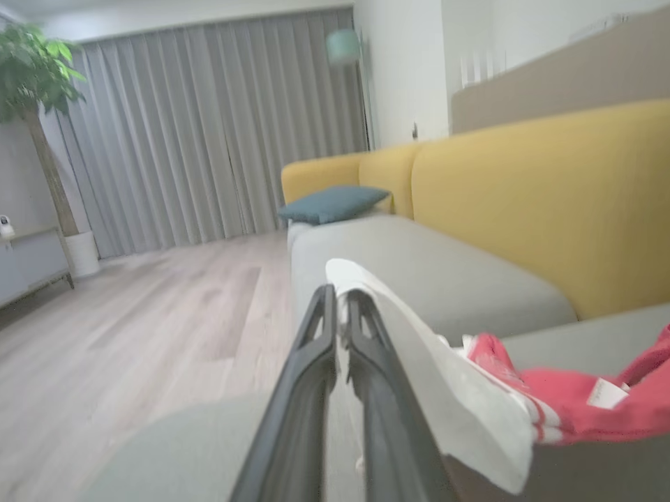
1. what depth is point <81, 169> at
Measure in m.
The range from the camera to point <81, 169> is 3.39m.
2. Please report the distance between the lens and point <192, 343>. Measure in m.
The camera is separated from point <192, 343> by 1.42m.
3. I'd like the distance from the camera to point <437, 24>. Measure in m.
The camera sees point <437, 24> at a depth of 1.73m.
